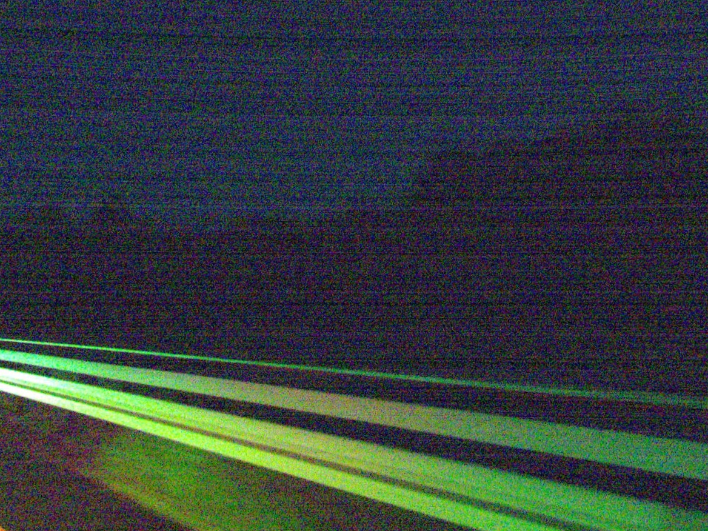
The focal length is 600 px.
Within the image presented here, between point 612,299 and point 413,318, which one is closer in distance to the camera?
point 612,299

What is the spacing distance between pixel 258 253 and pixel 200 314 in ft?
26.4

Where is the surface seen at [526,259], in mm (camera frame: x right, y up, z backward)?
(8742, 299, -30022)

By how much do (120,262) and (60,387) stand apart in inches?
2203

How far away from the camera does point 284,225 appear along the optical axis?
5495cm

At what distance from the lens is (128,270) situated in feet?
202

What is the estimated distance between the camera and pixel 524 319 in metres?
28.6

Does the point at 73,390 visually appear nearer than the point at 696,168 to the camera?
Yes

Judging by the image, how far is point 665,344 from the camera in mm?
20517

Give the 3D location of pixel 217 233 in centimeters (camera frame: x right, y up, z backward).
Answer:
(-1404, 315, -6454)

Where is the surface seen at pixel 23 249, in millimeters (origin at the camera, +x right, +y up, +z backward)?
(-41745, 1821, -80750)

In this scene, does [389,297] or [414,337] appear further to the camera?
[389,297]

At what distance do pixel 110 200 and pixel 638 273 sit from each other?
6093 centimetres

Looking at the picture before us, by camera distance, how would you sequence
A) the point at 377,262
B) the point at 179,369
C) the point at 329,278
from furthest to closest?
the point at 329,278 > the point at 377,262 > the point at 179,369

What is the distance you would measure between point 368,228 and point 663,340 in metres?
22.3

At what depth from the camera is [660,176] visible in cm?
2644

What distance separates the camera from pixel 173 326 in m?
51.4

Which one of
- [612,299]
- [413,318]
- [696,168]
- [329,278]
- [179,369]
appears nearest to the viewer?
[179,369]

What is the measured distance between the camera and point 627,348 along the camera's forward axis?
21.2 m

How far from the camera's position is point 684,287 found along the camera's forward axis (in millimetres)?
24848

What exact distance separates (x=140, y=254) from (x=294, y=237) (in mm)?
23513

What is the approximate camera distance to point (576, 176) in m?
30.9

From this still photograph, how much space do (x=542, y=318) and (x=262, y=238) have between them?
2523 cm
